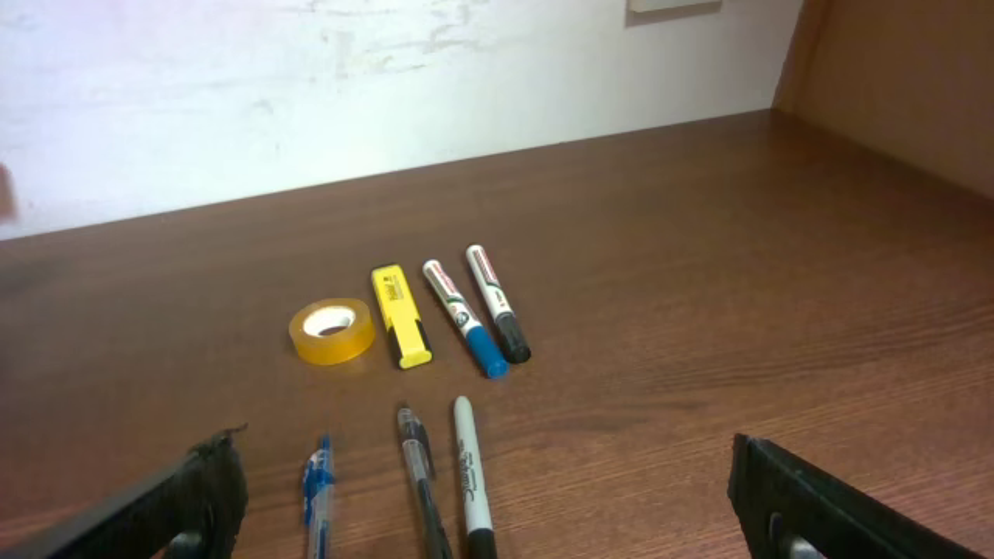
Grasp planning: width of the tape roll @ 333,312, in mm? Around 54 mm across.
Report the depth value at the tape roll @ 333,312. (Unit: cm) 37.1 cm.
